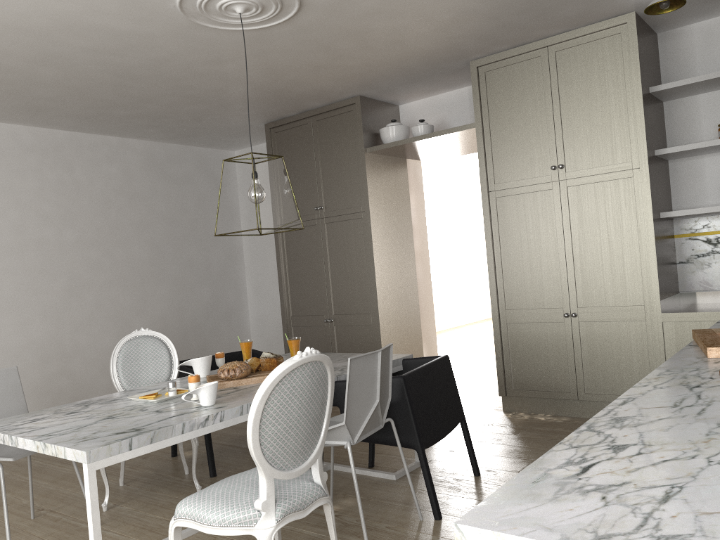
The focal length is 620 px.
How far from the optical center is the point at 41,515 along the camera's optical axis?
3.00 meters

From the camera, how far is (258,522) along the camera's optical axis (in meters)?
1.82

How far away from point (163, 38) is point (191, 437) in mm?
2229

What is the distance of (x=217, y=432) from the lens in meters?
4.36

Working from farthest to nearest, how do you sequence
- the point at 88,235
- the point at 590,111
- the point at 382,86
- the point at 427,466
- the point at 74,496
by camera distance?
the point at 88,235, the point at 382,86, the point at 590,111, the point at 74,496, the point at 427,466

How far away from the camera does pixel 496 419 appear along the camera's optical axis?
13.2ft

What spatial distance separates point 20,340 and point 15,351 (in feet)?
0.30

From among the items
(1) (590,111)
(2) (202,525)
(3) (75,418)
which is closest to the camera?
(2) (202,525)

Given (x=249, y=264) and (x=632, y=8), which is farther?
(x=249, y=264)

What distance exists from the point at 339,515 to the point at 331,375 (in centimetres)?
99

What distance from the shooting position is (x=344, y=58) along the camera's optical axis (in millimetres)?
3904

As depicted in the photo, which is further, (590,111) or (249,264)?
(249,264)

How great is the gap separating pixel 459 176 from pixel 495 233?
626 cm

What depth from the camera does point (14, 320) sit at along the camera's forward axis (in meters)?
4.65

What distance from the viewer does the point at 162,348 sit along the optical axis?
3.44 metres

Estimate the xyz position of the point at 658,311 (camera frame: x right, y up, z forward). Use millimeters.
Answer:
(1703, -239, 3557)

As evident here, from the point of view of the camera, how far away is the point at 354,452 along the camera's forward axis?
3.59 m

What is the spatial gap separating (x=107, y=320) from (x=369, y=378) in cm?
361

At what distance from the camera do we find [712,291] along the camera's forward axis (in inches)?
152

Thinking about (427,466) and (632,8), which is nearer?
(427,466)

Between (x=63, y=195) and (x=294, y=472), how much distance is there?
13.0 ft

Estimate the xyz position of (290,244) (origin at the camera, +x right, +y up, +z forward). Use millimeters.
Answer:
(-593, 220, 5342)

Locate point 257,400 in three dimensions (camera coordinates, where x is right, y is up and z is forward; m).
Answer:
(-0.29, -0.37, 1.77)
